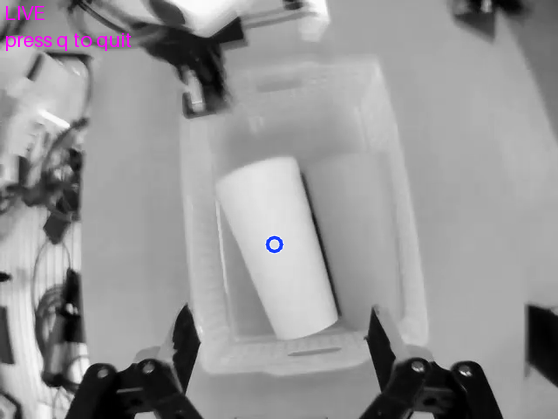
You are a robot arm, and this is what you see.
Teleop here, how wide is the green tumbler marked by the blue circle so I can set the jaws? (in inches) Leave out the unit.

2.7

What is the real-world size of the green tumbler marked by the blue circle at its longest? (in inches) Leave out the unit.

6.0

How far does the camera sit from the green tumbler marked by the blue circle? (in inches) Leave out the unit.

10.3

